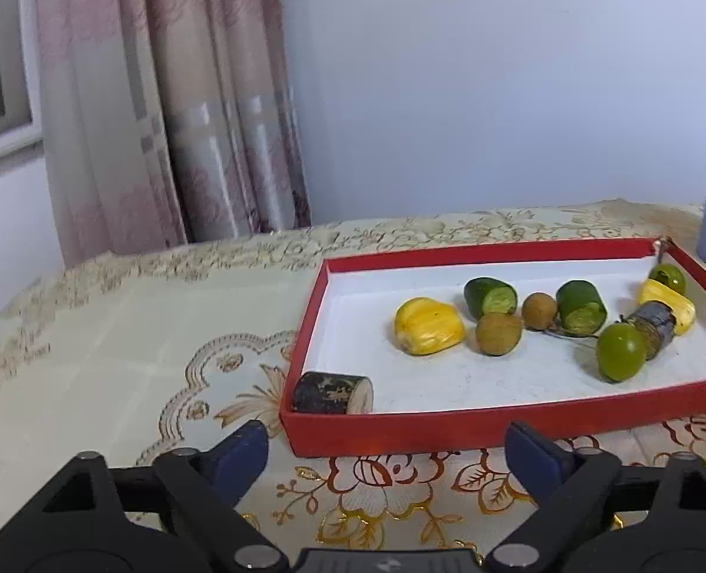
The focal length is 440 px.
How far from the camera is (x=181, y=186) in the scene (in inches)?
32.09

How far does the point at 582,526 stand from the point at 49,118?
3.055 ft

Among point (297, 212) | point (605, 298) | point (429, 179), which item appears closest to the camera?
point (605, 298)

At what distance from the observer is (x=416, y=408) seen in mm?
245

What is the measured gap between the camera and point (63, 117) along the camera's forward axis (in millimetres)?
635

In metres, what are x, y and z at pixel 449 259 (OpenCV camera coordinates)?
(0.080, -0.023, 0.362)

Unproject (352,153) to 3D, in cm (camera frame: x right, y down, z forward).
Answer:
(-0.6, -36.6, 118.2)

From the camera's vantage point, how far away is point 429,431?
20.6 centimetres

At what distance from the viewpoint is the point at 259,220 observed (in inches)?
40.42

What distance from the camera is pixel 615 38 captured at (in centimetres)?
72.7

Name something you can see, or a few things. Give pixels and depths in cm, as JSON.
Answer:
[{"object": "red tray", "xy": [391, 435], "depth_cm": 20.9}, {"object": "table", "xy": [96, 354], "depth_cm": 35.2}, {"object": "yellow pod", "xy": [428, 327], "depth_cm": 28.1}]

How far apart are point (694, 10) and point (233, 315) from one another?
1046mm

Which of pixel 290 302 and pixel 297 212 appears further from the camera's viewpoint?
pixel 297 212

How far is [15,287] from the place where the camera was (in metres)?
0.70

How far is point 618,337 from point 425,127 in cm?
93.7

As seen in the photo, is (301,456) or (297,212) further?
(297,212)

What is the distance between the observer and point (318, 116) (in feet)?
3.83

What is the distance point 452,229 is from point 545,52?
668 mm
